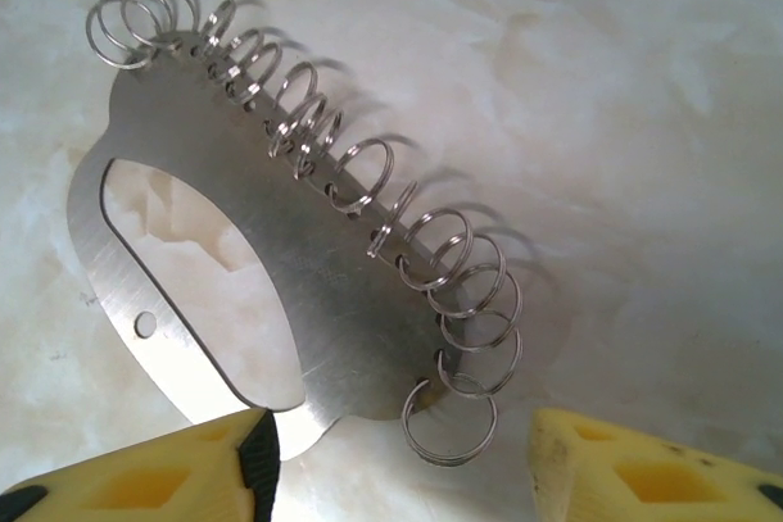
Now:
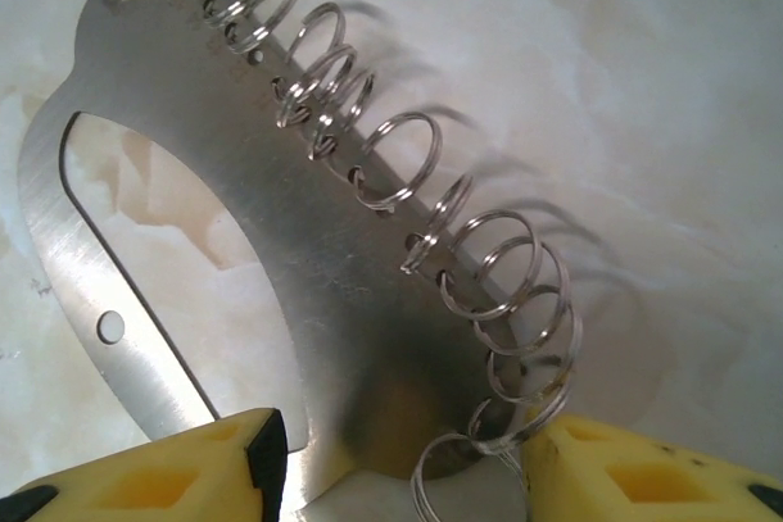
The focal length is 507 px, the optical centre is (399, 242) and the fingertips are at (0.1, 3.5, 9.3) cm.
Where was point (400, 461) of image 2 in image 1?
[377, 406]
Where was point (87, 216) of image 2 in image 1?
[123, 238]
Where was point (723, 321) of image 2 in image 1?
[613, 276]
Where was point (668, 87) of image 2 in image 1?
[560, 105]
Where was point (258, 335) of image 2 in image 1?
[262, 319]
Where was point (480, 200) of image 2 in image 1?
[427, 201]
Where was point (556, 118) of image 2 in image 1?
[479, 135]
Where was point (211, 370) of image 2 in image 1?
[226, 351]
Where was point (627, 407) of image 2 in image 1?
[549, 348]
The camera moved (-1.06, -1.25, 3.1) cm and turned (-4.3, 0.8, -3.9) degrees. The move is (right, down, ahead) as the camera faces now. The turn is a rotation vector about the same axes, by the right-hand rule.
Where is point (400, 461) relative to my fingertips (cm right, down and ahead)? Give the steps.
Match in image 1: (377, 406)
Lens distortion: small
Corrected for the turn = (377, 406) rotated by (4.3, -0.8, 3.9) degrees = (361, 363)
Parallax in y = 363 - 461 = -98 px
Pixels from centre = 363 - 242 = 121 px
Depth = (focal length · move down - pixels from centre · move ahead) / parallax = (507 · (-1.25) - 121 · 3.1) / (-98) = (-633.75 - 375.1) / (-98) = -1008.85 / (-98) = 10.3 cm
Right of the camera = (x - centre x) · depth / focal length = (400 - 399) · 10.3 / 507 = 0.0 cm
Down from the camera = (y - centre y) · depth / focal length = (461 - 242) · 10.3 / 507 = 4.4 cm
Offset = (right, down, depth) - fingertips = (0.0, 4.4, 10.3) - (0.1, 3.5, 9.3) = (-0.1, 0.9, 1.0) cm
Between the fingers? maybe
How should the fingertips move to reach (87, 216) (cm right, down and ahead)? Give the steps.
Match in image 1: (123, 238)
Lens distortion: small
Corrected for the turn = (123, 238) rotated by (4.3, -0.8, 3.9) degrees = (115, 180)
Parallax in y = 180 - 216 = -36 px
Pixels from centre = 180 - 242 = -62 px
Depth = (focal length · move down - pixels from centre · move ahead) / parallax = (507 · (-1.25) - (-62) · 3.1) / (-36) = (-633.75 - (-192.2)) / (-36) = -441.55 / (-36) = 12.3 cm
Right of the camera = (x - centre x) · depth / focal length = (87 - 399) · 12.3 / 507 = -7.6 cm
Down from the camera = (y - centre y) · depth / focal length = (216 - 242) · 12.3 / 507 = -0.6 cm
Offset = (right, down, depth) - fingertips = (-7.6, -0.6, 12.3) - (0.1, 3.5, 9.3) = (-7.7, -4.1, 3.0) cm
Between the fingers? no
